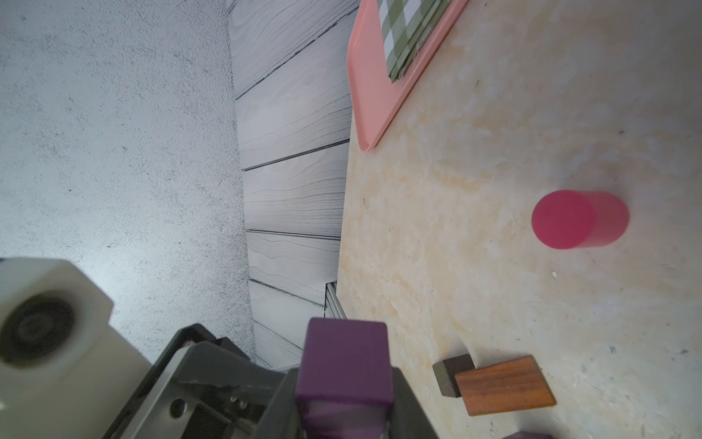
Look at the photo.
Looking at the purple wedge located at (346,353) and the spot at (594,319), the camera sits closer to the purple wedge located at (346,353).
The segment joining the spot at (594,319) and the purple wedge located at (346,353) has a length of 161 millimeters.
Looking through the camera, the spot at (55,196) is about 456 millimeters away.
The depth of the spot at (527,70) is 176 millimeters.
